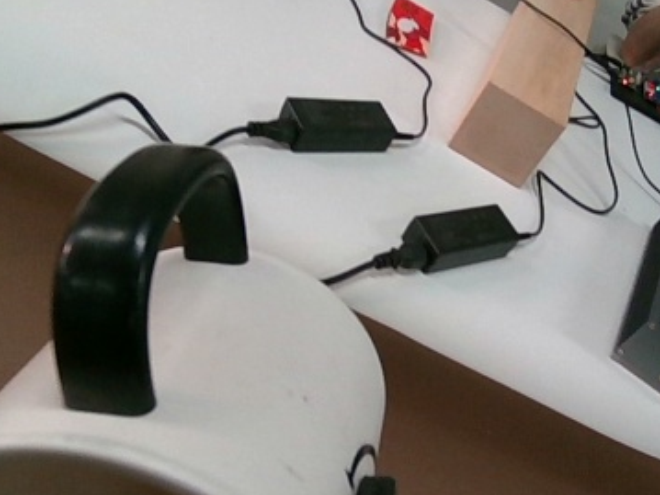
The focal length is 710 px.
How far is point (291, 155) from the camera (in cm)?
64.9
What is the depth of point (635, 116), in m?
1.03
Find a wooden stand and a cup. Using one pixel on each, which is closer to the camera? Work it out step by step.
Wooden stand: at (519, 115), depth ≈ 72.6 cm
Cup: at (195, 418), depth ≈ 11.9 cm
Compare the depths: 11.9 < 72.6
Closer: cup
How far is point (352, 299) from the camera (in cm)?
57.2
